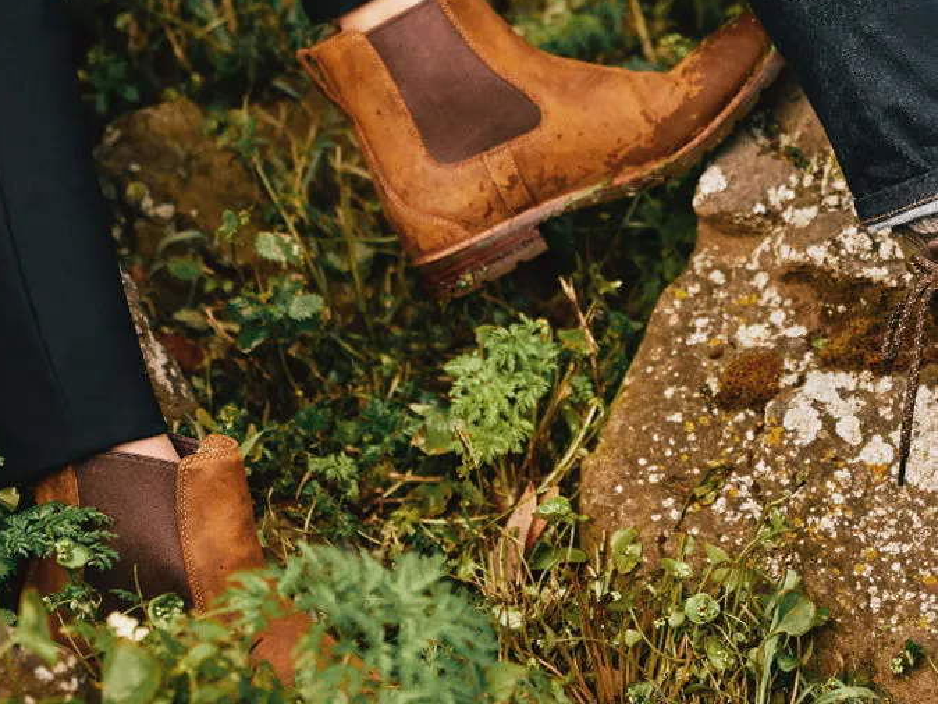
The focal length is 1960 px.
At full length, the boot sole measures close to 0.27 m.
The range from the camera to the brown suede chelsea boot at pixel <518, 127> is 1.27 m.
